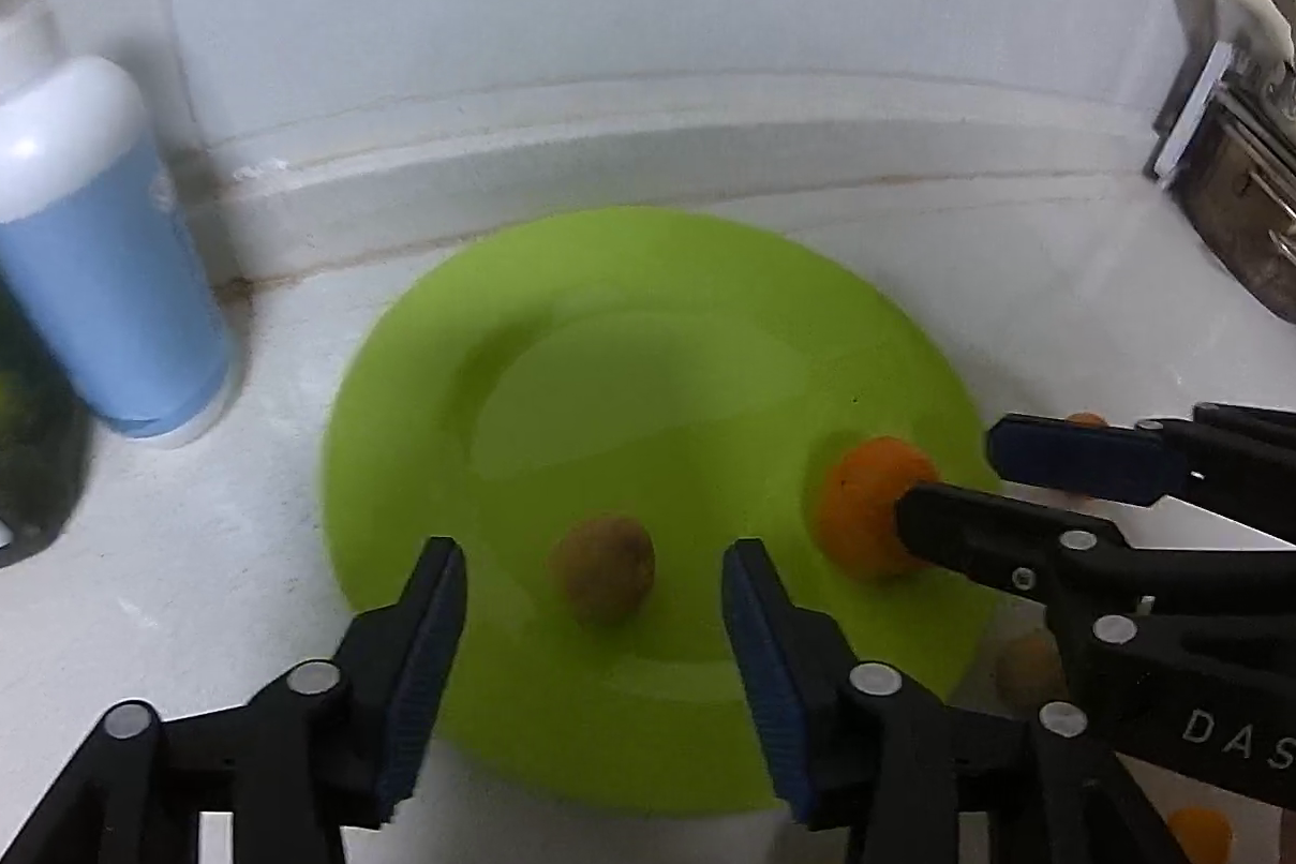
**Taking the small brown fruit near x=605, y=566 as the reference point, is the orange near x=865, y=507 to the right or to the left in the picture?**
right

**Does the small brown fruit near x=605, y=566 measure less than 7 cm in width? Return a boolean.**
true

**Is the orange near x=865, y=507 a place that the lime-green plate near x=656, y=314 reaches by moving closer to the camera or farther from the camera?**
closer

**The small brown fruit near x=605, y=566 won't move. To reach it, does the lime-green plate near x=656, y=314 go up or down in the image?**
down

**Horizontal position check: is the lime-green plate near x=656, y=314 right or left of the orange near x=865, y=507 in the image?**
left

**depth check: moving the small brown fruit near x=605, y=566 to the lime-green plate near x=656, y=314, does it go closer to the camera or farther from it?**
farther

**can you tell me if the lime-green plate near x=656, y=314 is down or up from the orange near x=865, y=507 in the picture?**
up

